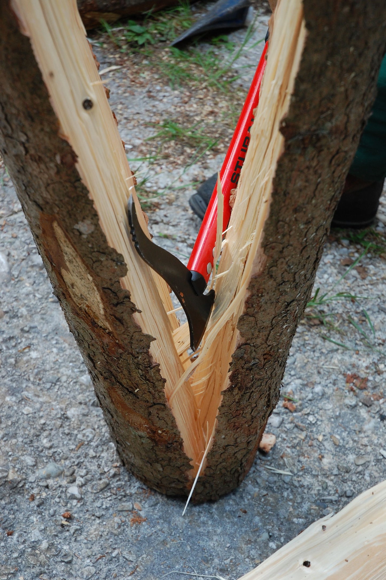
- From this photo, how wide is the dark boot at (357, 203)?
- 11 cm.
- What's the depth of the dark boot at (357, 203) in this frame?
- 134 cm.
